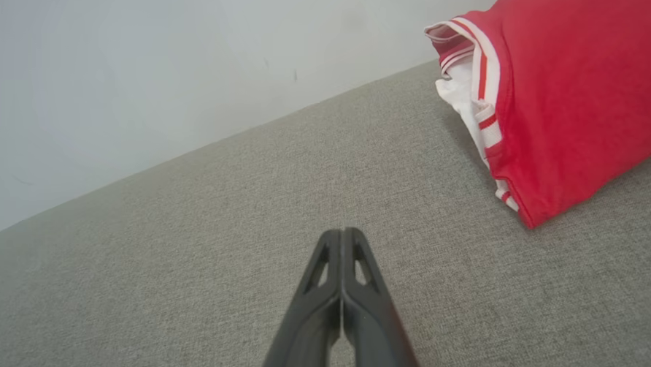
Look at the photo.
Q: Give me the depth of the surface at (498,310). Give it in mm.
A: It's 132 millimeters away.
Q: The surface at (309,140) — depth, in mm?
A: 291 millimeters.
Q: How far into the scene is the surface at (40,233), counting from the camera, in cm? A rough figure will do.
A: The depth is 35 centimeters.
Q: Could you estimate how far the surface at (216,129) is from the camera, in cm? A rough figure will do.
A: The depth is 54 centimeters.
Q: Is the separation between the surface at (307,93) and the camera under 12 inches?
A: no
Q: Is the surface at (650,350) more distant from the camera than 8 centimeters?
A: yes
